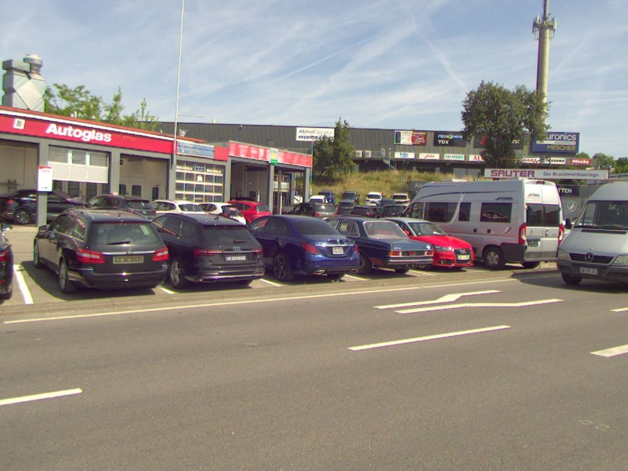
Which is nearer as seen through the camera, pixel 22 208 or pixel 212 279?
pixel 212 279

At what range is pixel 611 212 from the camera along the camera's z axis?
1471 cm

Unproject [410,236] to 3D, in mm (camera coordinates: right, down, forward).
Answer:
(2485, 18, 14075)

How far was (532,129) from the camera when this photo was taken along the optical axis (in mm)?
64896

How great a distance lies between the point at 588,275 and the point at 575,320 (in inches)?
258

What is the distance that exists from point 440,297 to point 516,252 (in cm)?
699

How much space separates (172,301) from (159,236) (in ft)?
4.50

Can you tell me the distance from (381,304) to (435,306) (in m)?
0.92

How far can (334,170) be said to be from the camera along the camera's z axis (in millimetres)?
77399

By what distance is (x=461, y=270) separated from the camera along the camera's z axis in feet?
46.1

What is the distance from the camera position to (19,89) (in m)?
32.3

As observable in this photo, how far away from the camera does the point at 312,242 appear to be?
11.6 meters

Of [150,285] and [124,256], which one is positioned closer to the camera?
[124,256]

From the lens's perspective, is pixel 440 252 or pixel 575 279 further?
pixel 440 252

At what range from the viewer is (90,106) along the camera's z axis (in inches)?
1776

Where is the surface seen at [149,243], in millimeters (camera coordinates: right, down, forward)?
(-3028, 140, 9380)

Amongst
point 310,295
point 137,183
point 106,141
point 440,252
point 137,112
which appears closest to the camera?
point 310,295

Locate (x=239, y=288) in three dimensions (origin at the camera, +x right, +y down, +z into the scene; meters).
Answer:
(-1.43, 0.97, 9.90)

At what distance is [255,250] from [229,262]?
75cm

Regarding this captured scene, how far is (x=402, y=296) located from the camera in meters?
10.0

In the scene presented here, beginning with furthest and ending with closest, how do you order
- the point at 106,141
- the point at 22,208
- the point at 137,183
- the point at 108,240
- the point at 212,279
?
the point at 137,183
the point at 106,141
the point at 22,208
the point at 212,279
the point at 108,240

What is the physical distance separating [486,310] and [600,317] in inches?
64.5

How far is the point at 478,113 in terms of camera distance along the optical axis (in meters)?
62.7
